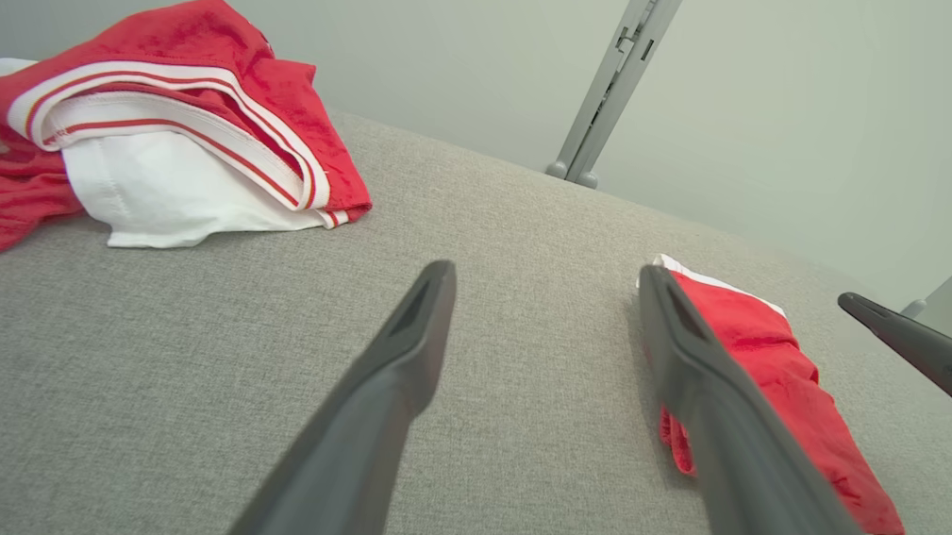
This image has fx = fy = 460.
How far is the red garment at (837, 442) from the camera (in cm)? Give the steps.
Real size ~ 19.9 cm
Edge pixels: (719, 286), (903, 529)
Size in the image = sqrt((903 - 719)**2 + (529 - 286)**2) = 305 px
Depth = focal length * real size / size in the image = 460 * 19.9 / 305 = 30.0 cm
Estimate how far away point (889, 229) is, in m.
1.031
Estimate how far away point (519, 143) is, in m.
0.861
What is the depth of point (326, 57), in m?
0.735
